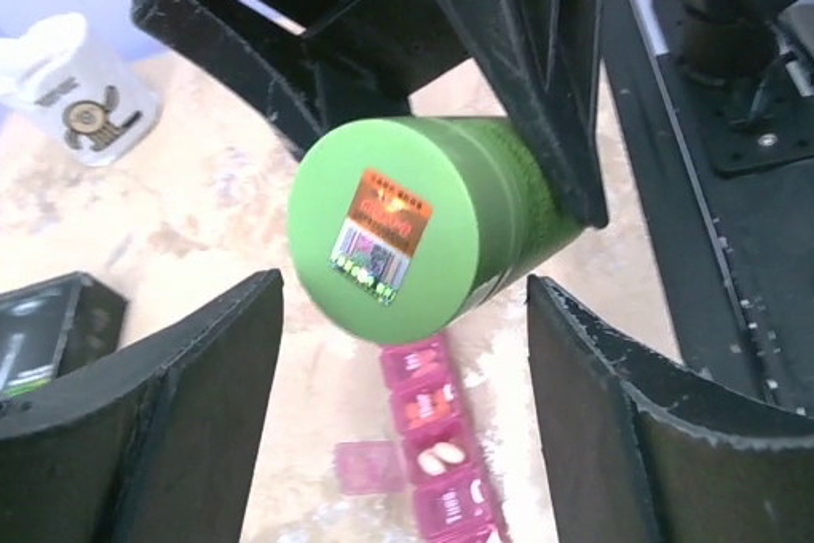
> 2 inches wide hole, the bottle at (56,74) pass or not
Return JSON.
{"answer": false}
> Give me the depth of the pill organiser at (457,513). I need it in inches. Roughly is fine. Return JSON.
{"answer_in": 13}
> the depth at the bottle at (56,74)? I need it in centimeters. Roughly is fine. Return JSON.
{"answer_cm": 57}
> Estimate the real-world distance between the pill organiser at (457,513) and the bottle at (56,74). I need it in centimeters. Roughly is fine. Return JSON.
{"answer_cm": 51}
